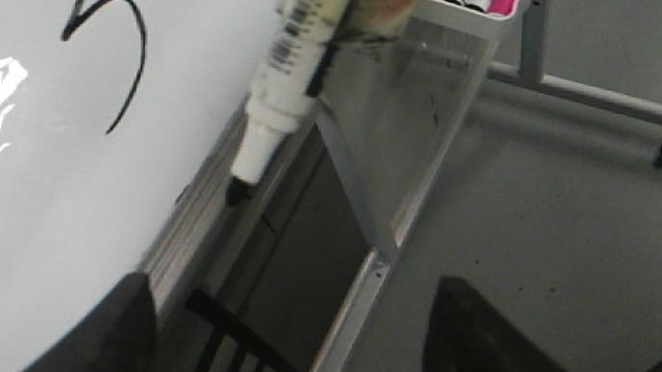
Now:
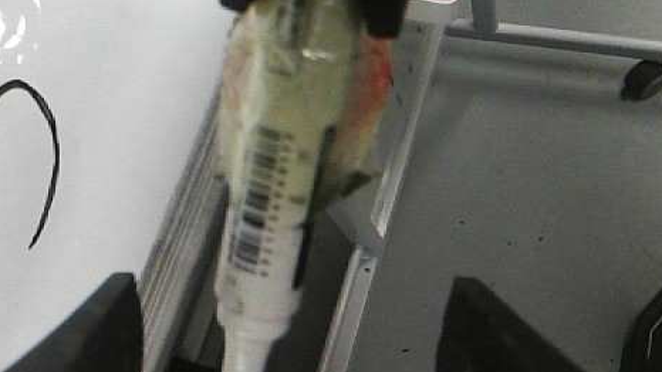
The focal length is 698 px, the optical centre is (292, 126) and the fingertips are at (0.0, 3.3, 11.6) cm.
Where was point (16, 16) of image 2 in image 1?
out of view
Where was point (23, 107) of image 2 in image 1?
[123, 16]
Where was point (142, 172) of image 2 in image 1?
[209, 94]
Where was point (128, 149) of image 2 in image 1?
[201, 72]
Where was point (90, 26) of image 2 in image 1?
out of view
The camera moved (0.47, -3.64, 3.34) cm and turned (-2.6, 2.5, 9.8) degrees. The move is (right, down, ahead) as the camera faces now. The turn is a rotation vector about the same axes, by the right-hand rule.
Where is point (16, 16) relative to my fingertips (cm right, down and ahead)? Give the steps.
In image 1: out of view, so can't triangulate
Depth: about 24.1 cm
Right of the camera = (x - centre x) * depth / focal length = (16 - 292) * 24.1 / 698 = -9.5 cm
Down from the camera = (y - centre y) * depth / focal length = (16 - 126) * 24.1 / 698 = -3.8 cm
From the fingertips = (right, down, depth) - fingertips = (-9.5, -3.8, 24.1) - (0.0, 3.3, 11.6) = (-9.5, -7.1, 12.5) cm
Is that point where the fingertips would close? no
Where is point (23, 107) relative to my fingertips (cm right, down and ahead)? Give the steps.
In image 1: (123, 16)
Lens distortion: small
Without the rotation = (123, 16) rotated by (2.6, -2.5, -9.8) degrees = (70, 16)
Parallax in y = 16 - 107 = -91 px
Pixels from centre = 16 - 126 = -110 px
Depth = (focal length * move down - pixels from centre * move ahead) / parallax = (698 * (-3.64) - (-110) * 3.34) / (-91) = (-2540.72 - (-367.4)) / (-91) = -2173.32 / (-91) = 23.9 cm
Right of the camera = (x - centre x) * depth / focal length = (23 - 292) * 23.9 / 698 = -9.2 cm
Down from the camera = (y - centre y) * depth / focal length = (107 - 126) * 23.9 / 698 = -0.7 cm
From the fingertips = (right, down, depth) - fingertips = (-9.2, -0.7, 23.9) - (0.0, 3.3, 11.6) = (-9.2, -4.0, 12.3) cm
Is that point where the fingertips would close? no
